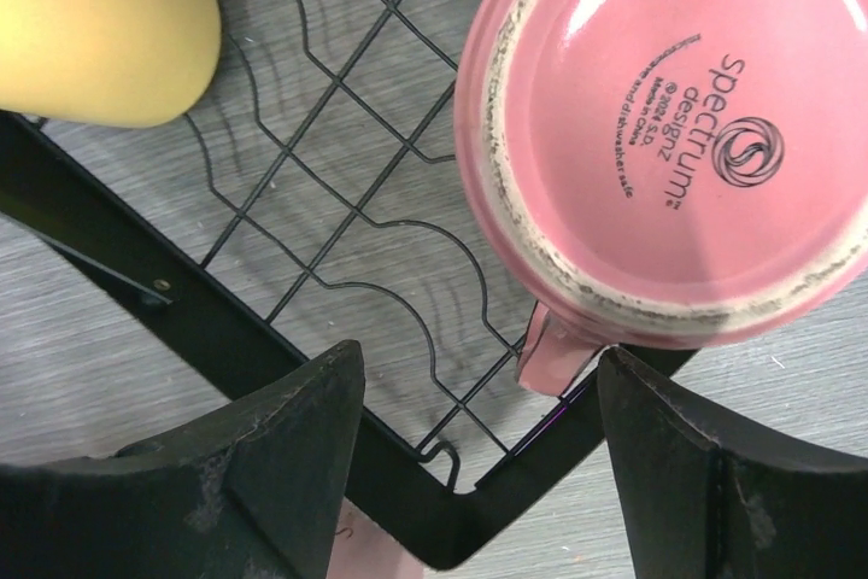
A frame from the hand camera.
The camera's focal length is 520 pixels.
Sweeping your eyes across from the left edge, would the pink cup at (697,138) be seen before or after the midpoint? after
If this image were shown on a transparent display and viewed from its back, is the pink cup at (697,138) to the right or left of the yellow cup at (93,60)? left
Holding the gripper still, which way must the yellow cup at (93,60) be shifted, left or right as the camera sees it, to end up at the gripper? right
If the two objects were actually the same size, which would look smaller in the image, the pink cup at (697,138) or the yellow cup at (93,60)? the yellow cup
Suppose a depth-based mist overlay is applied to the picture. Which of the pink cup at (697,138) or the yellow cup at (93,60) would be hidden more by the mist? the yellow cup
